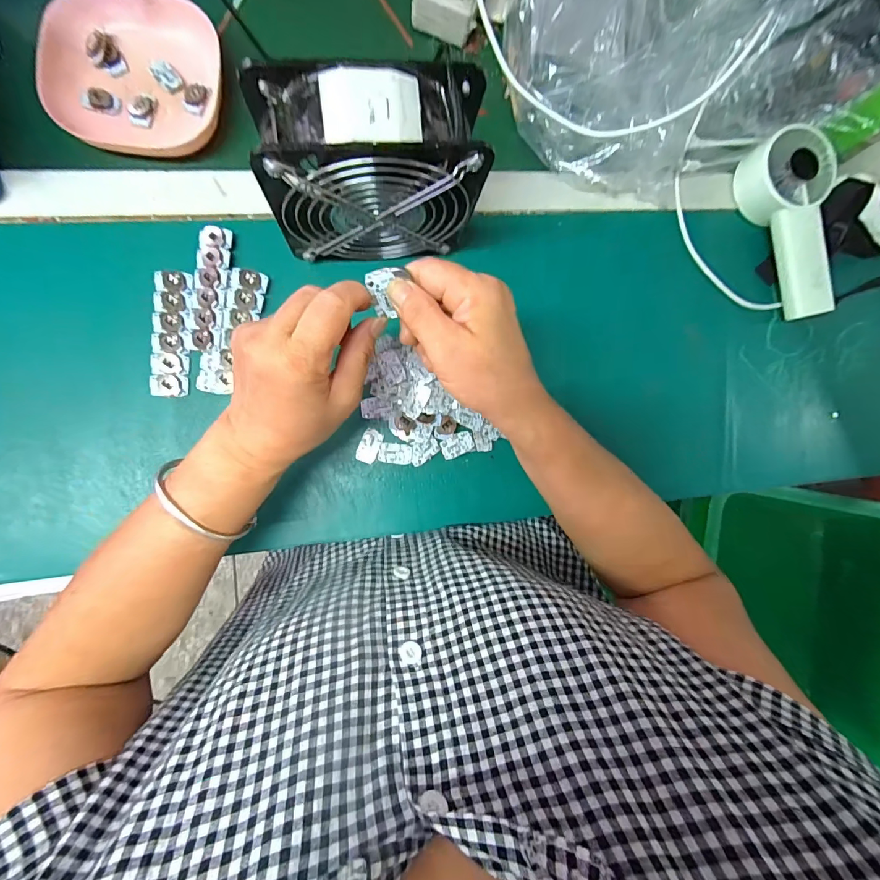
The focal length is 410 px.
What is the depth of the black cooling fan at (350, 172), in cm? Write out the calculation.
Opposite edges: (250, 160), (493, 160)
Actual size ~ 18.4 cm
Size in the image = 493 - 250 = 243 px
Depth = focal length * actual size / size in the image = 410 * 18.4 / 243 = 31.0 cm
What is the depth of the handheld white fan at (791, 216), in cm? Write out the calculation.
Opposite edges: (791, 124), (789, 321)
Actual size ~ 19.9 cm
Size in the image = sqrt((791 - 789)**2 + (321 - 124)**2) = 197 px
Depth = focal length * actual size / size in the image = 410 * 19.9 / 197 = 41.4 cm
